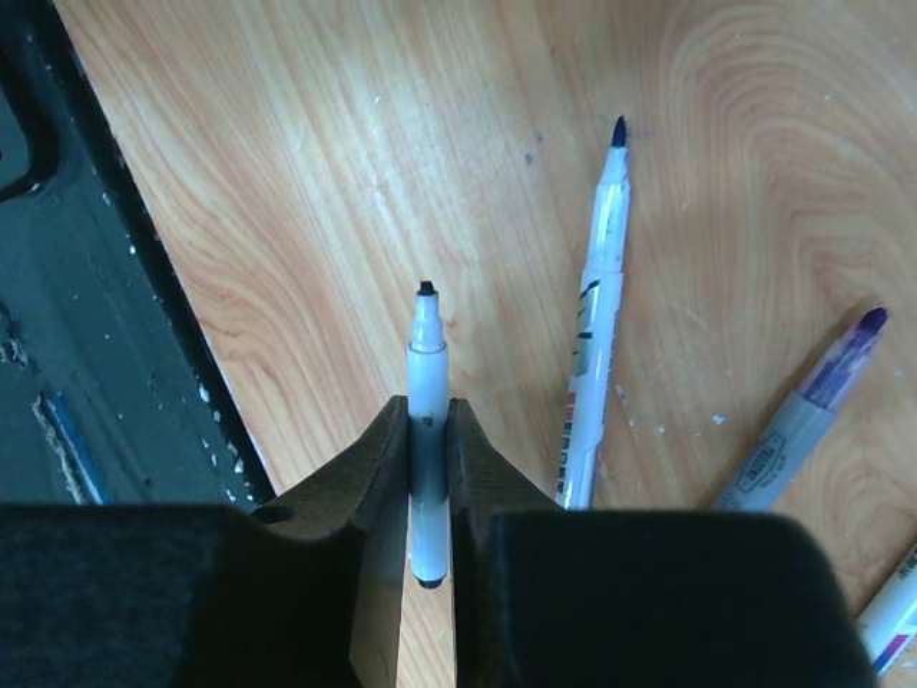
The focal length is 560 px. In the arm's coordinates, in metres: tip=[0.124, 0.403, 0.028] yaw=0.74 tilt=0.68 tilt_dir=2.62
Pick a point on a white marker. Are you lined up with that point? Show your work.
White marker: at (427, 354)
Going straight down, the gripper lands at: (444, 396)
Error right in the image ≈ 0.006 m (measured parallel to the ground, though from here the point appears left of the landing spot)
Error up in the image ≈ 0.022 m
Image right, in the arm's axes = (cos(yaw), sin(yaw)) = (cos(0.74), sin(0.74)) = (0.738, 0.674)
Image up, in the arm's axes = (-sin(yaw), cos(yaw)) = (-0.674, 0.738)
Move = error right · image right + error up · image up = 0.006 · (0.738, 0.674) + 0.022 · (-0.674, 0.738) = (-0.010, 0.020) m
New position = tip + move = (0.124, 0.403) + (-0.010, 0.020) = (0.114, 0.423) m
Distance to move = √((-0.010)² + 0.020²) = 0.022 m
Lined up (within 0.02 m)? 0.022 ≥ 0.02, so no
